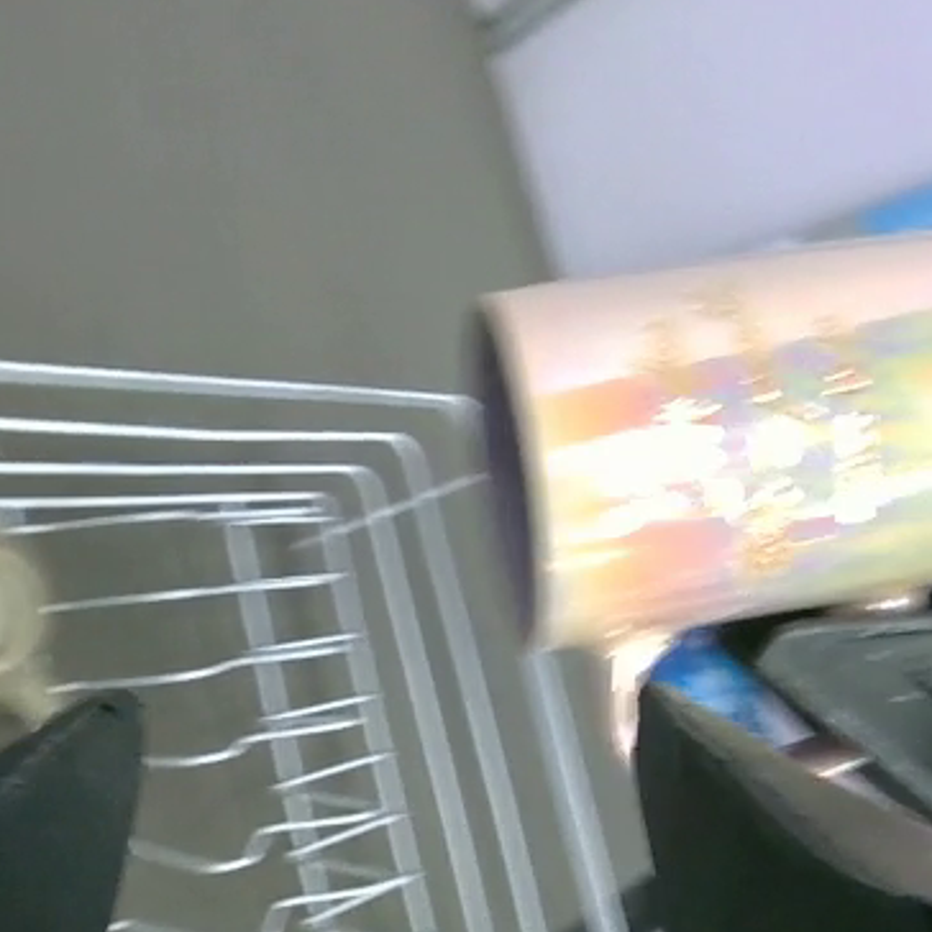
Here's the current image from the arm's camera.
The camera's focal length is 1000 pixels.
[request] How much more forward travel do the fingers need to be level with the cream mug seen at x=810, y=426? Round it.
[reply] 3 inches
[request] how far left-right is the cream mug seen at x=810, y=426 relative to the hand
Round it.
[reply] 3 inches to the right
